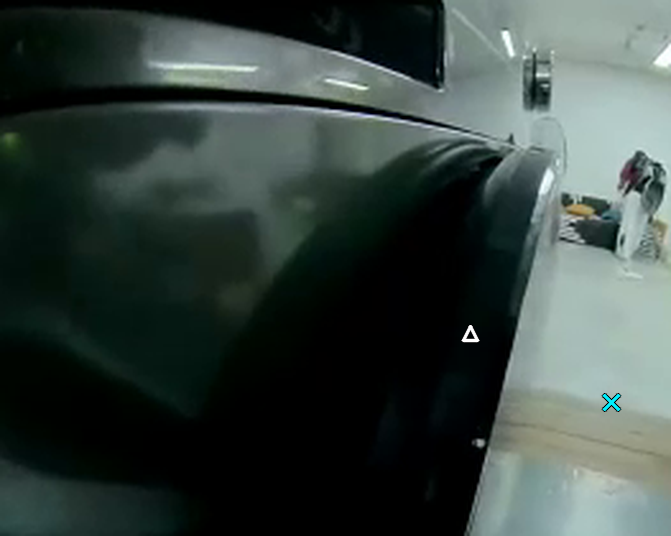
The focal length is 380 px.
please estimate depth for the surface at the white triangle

Depth: 0.10 meters.

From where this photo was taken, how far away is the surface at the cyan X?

That's 1.25 meters.

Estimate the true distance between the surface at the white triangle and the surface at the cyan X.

Around 1.66 meters.

